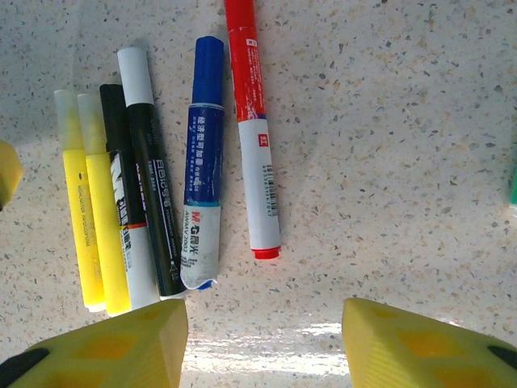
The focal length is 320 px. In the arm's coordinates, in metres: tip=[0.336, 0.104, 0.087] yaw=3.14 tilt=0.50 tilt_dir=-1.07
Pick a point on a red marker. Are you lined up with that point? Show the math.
Red marker: at (258, 178)
Going straight down, the gripper lands at: (300, 259)
Offset right in the image ~ -0.018 m
Offset up in the image ~ 0.043 m
Image right, in the arm's axes = (cos(yaw), sin(yaw)) = (cos(3.14), sin(3.14)) = (-1.000, 0.002)
Image up, in the arm's axes = (-sin(yaw), cos(yaw)) = (-0.002, -1.000)
Move = offset right * image right + offset up * image up = -0.018 * (-1.000, 0.002) + 0.043 * (-0.002, -1.000) = (0.018, -0.043) m
Goal = tip + move = (0.336, 0.104) + (0.018, -0.043) = (0.354, 0.061) m
Length of the move = sqrt(0.018**2 + (-0.043)**2) = 0.047 m
Lined up (within 0.02 m)? 0.047 >= 0.02, so no
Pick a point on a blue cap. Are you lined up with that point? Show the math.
Blue cap: at (208, 68)
Going straight down, the gripper lands at: (300, 259)
Offset right in the image ~ -0.042 m
Offset up in the image ~ 0.098 m
Image right, in the arm's axes = (cos(yaw), sin(yaw)) = (cos(3.14), sin(3.14)) = (-1.000, 0.002)
Image up, in the arm's axes = (-sin(yaw), cos(yaw)) = (-0.002, -1.000)
Move = offset right * image right + offset up * image up = -0.042 * (-1.000, 0.002) + 0.098 * (-0.002, -1.000) = (0.042, -0.098) m
Goal = tip + move = (0.336, 0.104) + (0.042, -0.098) = (0.378, 0.006) m
Length of the move = sqrt(0.042**2 + (-0.098)**2) = 0.107 m
Lined up (within 0.02 m)? 0.107 >= 0.02, so no
